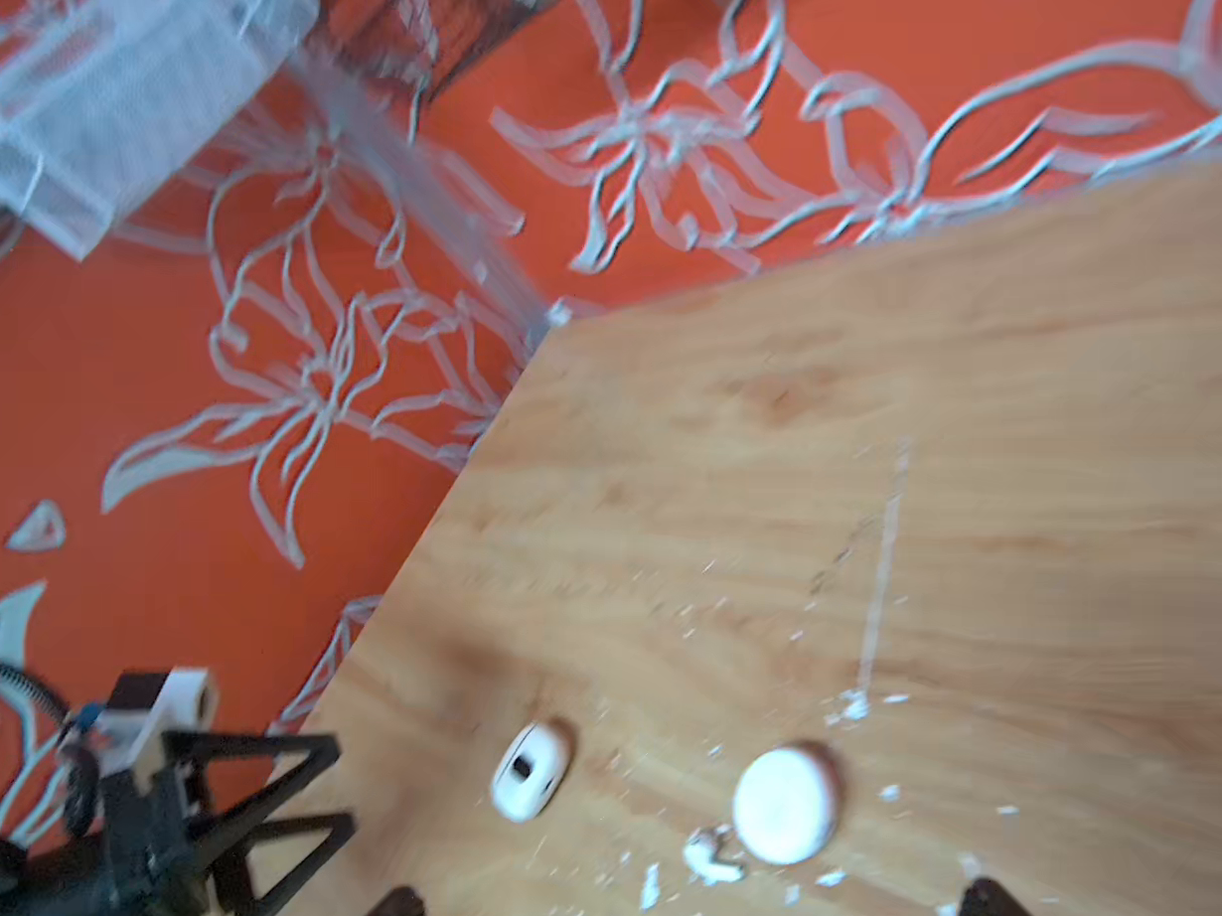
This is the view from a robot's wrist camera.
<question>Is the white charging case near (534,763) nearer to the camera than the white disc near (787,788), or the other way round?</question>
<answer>white disc</answer>
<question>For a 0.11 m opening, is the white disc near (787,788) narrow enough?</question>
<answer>Yes.</answer>
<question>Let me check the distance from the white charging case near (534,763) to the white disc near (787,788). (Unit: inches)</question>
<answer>7.3</answer>
